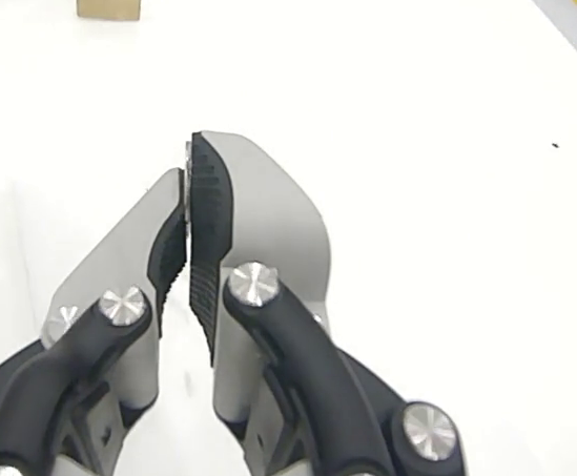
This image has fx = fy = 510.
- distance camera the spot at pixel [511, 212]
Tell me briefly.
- I'd say 34.0 cm.
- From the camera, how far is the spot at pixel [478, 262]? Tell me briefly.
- Roughly 31.3 cm from the viewpoint.
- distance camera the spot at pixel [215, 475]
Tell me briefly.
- Looks like 21.5 cm.
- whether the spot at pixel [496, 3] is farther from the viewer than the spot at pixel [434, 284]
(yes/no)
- yes
